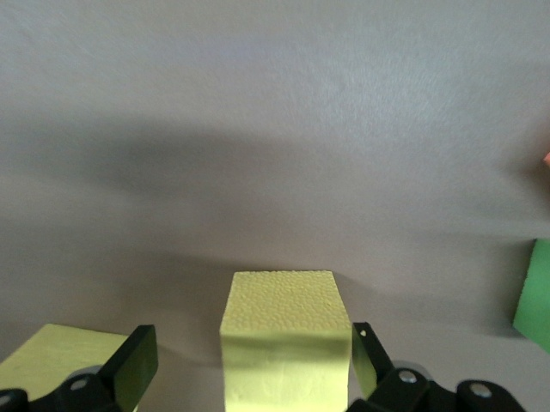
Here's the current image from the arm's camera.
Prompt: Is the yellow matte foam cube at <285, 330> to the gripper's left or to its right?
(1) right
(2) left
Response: 1

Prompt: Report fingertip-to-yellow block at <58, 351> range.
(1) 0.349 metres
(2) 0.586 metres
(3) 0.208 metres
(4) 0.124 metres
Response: 4

